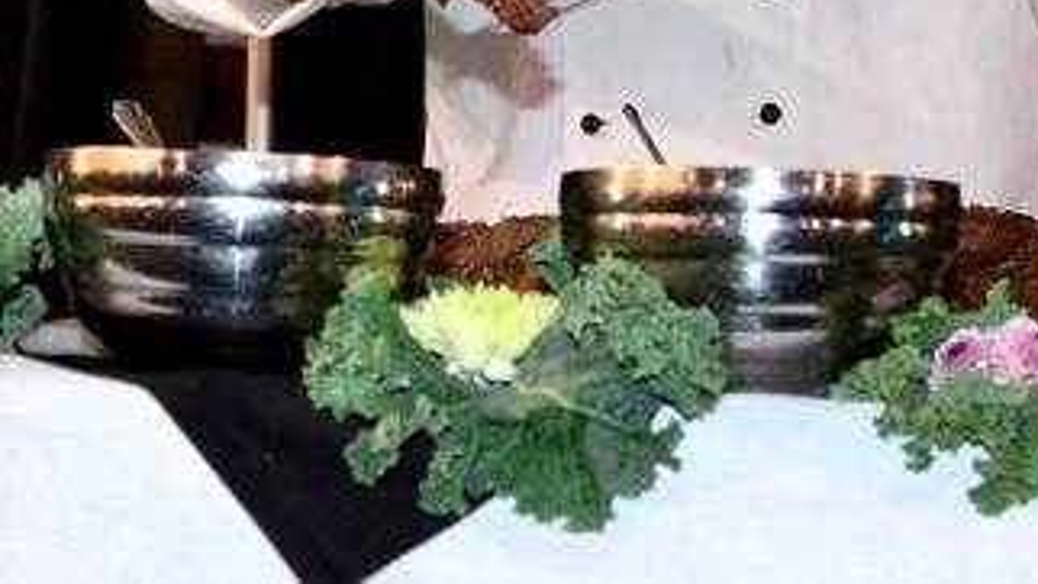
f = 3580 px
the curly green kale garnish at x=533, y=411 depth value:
216 cm
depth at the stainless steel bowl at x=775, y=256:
229 cm
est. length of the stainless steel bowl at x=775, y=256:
24 cm
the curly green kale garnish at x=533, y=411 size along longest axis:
24 cm
